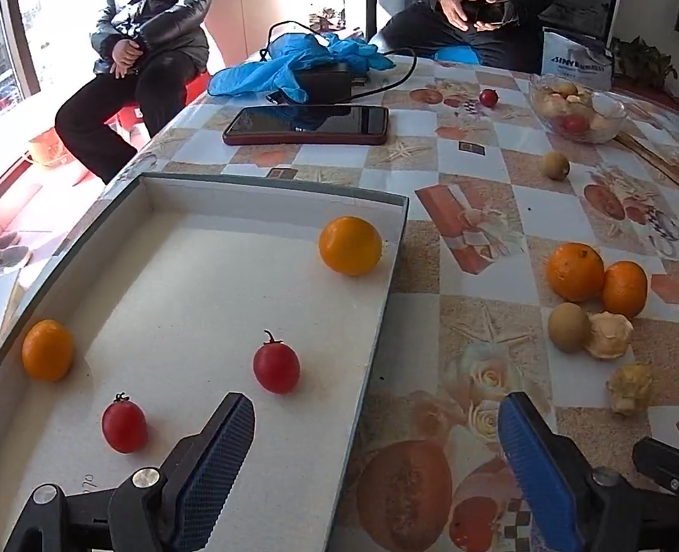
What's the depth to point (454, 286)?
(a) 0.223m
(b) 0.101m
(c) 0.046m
(a)
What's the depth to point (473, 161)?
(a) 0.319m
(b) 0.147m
(a)
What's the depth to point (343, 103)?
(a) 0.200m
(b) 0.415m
(b)
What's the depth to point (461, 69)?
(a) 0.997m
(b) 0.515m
(b)
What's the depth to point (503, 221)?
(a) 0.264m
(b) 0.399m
(a)
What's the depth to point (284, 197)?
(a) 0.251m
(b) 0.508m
(a)
